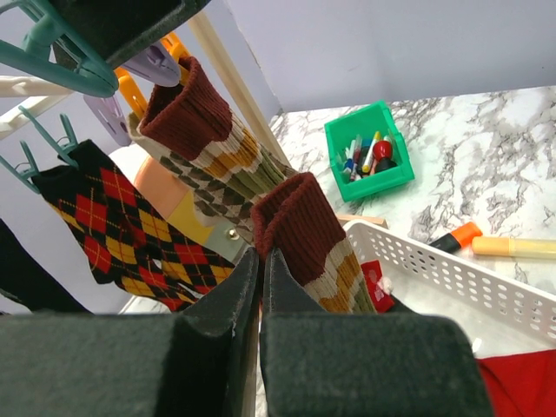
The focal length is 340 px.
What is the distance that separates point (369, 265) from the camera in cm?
43.2

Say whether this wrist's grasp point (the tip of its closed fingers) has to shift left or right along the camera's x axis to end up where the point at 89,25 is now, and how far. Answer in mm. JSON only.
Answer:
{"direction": "left", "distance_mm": 62}

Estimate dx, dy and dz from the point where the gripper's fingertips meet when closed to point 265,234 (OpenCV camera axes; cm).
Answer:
(0.0, -0.9, -0.3)

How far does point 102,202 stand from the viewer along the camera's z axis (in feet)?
1.270

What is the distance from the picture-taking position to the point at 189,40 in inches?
30.03

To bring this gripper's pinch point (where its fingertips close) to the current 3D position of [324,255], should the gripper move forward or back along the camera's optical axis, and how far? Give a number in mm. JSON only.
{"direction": "forward", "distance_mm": 20}

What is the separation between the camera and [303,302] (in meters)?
0.086

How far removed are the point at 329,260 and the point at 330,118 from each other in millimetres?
718

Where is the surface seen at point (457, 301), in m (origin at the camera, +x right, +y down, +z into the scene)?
(0.212, 0.106, 0.406)

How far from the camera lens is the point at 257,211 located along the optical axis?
161 millimetres

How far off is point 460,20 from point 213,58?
0.487 meters

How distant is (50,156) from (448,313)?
651 millimetres

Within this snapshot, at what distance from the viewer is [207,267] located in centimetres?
48.3

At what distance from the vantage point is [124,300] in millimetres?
705

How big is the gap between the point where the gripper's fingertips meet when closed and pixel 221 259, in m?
0.352

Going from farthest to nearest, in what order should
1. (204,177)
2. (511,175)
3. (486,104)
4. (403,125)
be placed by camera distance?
(403,125), (486,104), (511,175), (204,177)

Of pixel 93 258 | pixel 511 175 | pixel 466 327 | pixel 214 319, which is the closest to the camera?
pixel 214 319

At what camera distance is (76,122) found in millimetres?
594

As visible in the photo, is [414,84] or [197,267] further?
[414,84]

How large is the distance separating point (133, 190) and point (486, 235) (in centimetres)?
45.3

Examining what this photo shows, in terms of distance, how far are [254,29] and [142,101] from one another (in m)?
0.651

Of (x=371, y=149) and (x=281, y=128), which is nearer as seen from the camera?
(x=371, y=149)

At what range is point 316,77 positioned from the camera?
87.2 cm

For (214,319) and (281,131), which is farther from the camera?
(281,131)

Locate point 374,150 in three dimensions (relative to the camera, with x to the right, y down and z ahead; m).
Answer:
(0.170, -0.113, 0.616)

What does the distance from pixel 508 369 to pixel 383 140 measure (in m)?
0.404

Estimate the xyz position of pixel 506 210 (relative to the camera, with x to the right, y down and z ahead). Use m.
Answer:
(0.309, -0.003, 0.463)
